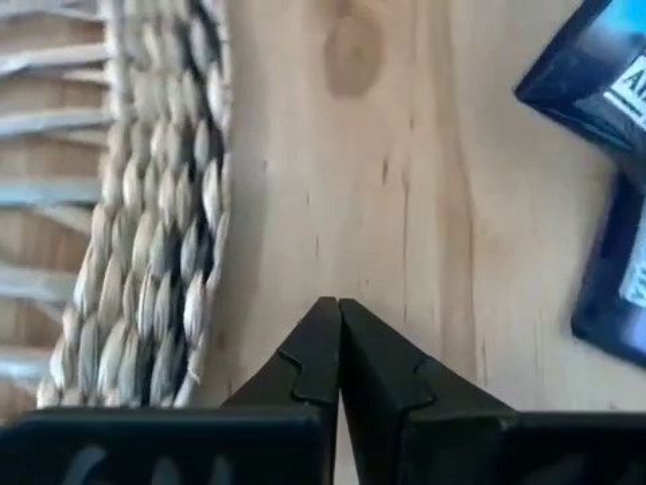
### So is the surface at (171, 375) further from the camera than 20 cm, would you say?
no

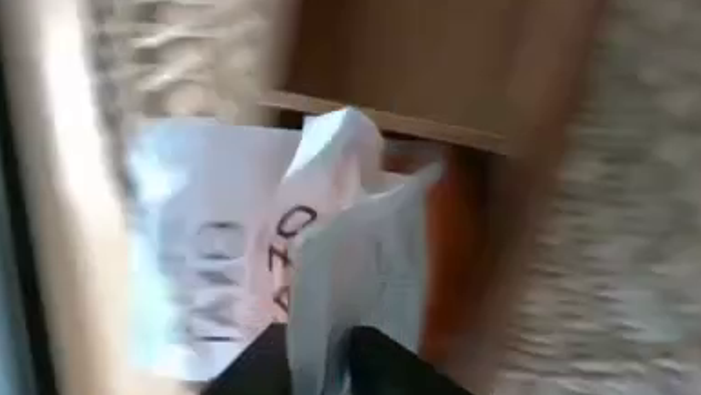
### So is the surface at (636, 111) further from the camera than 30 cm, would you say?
no

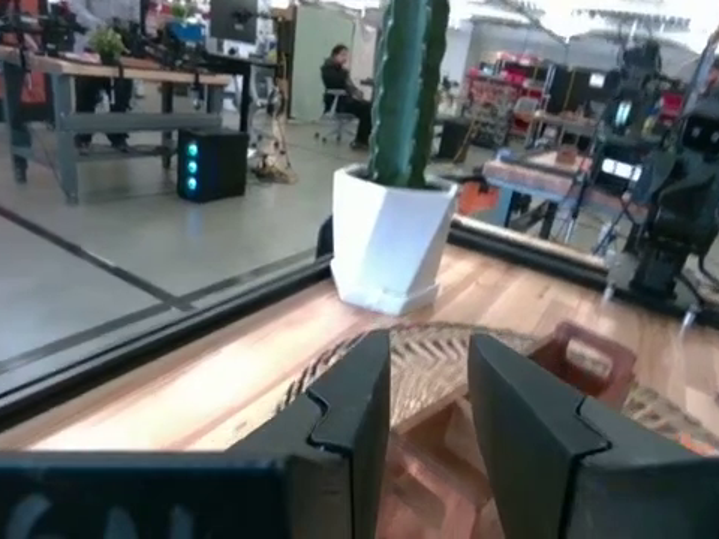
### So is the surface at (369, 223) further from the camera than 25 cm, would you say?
yes

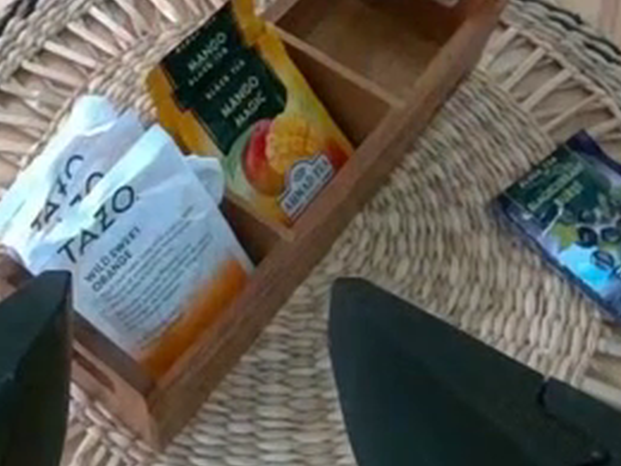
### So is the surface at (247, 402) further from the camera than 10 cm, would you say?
yes

